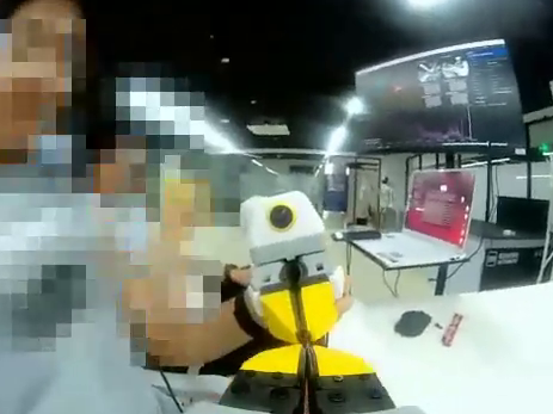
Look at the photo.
Of the surface at (288, 387) and the surface at (471, 181), which is a longer way from the camera?
The surface at (471, 181)

I want to know how far the surface at (460, 276) is from the camera. Measure in cm. Round it. Spell it out.
One hundred eighty centimetres

the surface at (301, 294) vs the surface at (349, 384), which is further away
The surface at (301, 294)

Ranking the surface at (268, 356) and the surface at (504, 131) by distance from the camera, which comes out farther?
The surface at (504, 131)

Estimate the real-world distance between the surface at (301, 294) and the surface at (288, 387). Measure in cm. Round it. Spell it out.
Ten centimetres

Estimate how far the surface at (460, 276) lies from the surface at (268, 356) in the physical scene. Measure in cm. Round it. Spell it out.
Two hundred forty-six centimetres

